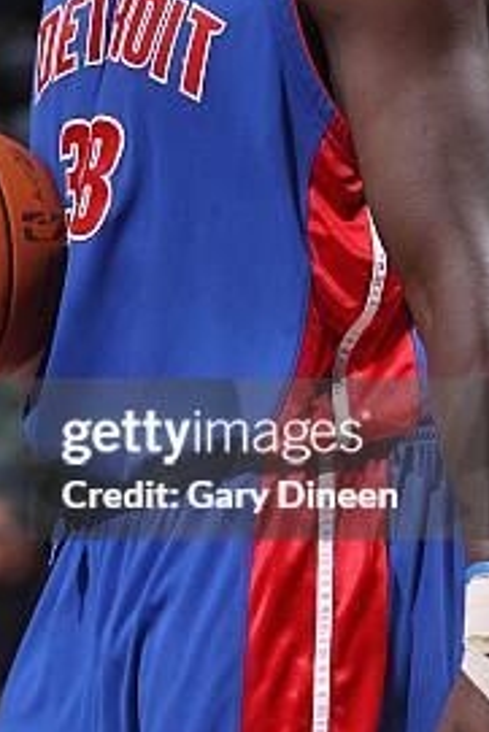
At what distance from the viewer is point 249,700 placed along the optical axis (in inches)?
214

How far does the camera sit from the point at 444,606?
18.4ft

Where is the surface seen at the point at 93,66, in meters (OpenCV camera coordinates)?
(-0.16, -0.33, 5.90)

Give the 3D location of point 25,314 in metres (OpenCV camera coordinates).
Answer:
(-0.24, -0.06, 5.95)

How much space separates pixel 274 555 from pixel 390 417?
0.24 m

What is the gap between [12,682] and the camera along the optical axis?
573cm

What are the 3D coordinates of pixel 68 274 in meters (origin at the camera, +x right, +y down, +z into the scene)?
(-0.19, -0.10, 5.90)

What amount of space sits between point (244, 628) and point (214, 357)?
0.34m

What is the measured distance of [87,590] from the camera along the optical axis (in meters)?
5.67

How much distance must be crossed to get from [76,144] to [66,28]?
0.14m

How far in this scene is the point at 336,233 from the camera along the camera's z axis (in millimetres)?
5622

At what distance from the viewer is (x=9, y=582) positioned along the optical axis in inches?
572

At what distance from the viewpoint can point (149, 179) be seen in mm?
5748

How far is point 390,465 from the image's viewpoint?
567cm

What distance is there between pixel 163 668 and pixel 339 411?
351 mm

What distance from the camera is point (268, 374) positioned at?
5614mm

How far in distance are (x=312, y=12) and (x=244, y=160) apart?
0.19 m

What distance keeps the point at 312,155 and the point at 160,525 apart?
41 centimetres
